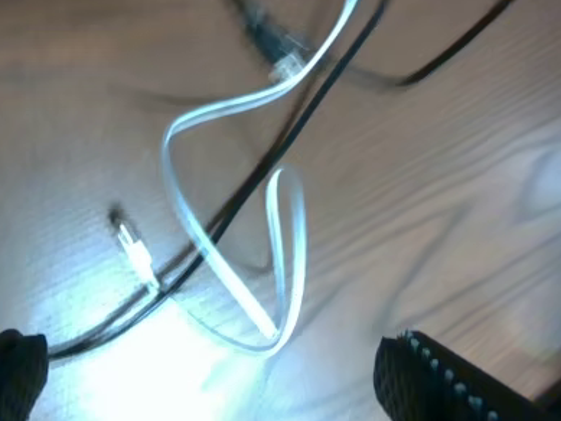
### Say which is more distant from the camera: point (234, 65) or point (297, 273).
point (297, 273)

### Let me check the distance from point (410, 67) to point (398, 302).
6.0 inches

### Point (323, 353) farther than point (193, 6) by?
3.1 inches

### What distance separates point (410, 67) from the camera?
11.7 inches

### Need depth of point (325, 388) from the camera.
12.3 inches

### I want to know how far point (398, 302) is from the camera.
12.9 inches

